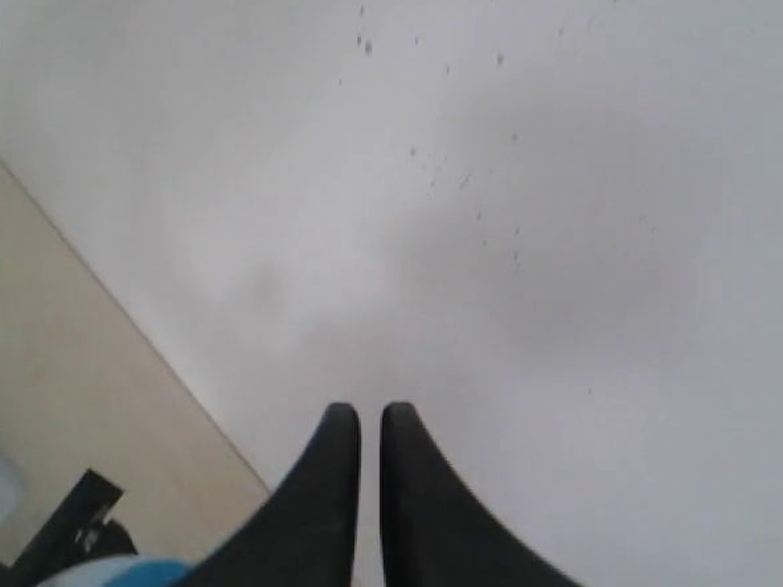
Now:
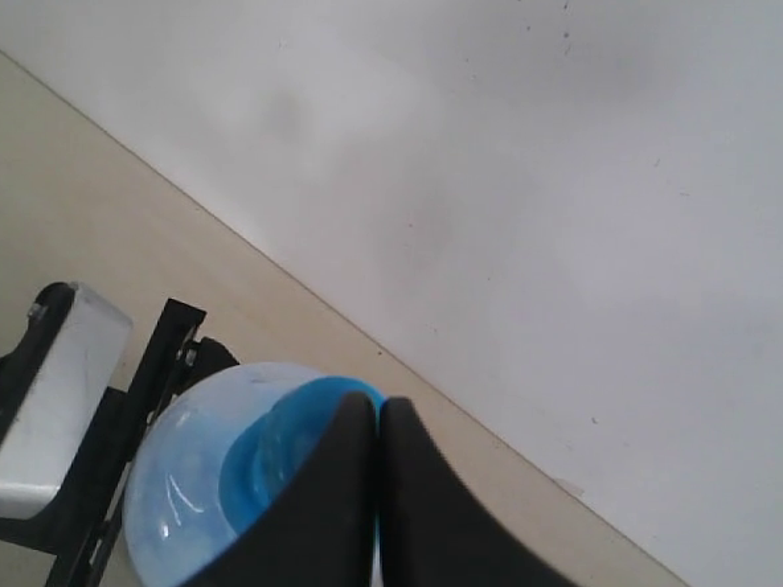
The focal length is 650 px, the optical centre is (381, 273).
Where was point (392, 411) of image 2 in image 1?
on the gripper
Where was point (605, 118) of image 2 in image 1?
[500, 380]
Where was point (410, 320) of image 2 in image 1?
hidden
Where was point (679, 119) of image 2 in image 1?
[560, 392]
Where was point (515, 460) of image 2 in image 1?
out of view
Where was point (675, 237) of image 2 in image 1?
[559, 504]
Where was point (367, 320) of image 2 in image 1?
hidden
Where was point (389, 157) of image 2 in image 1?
[314, 383]
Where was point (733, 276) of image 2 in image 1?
[611, 553]
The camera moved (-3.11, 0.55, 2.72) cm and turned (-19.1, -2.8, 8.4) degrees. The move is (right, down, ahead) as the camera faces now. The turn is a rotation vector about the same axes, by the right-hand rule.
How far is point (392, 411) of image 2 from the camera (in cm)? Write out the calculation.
Match in image 1: it moves with the camera, so can't triangulate
Depth by eye ≈ 11.0 cm
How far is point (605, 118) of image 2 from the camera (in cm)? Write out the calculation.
Match in image 1: (500, 380)
Lens distortion: small
Without the rotation = (500, 380) rotated by (19.1, 2.8, -8.4) degrees = (533, 141)
Shift in x = 533 - 605 = -72 px
Pixels from centre = 533 - 381 = 152 px
Depth = (focal length × move right - pixels from centre × move ahead) / shift = (650 × (-3.11) - 152 × 2.72) / (-72) = (-2021.5 - 413.44) / (-72) = -2434.94 / (-72) = 33.8 cm
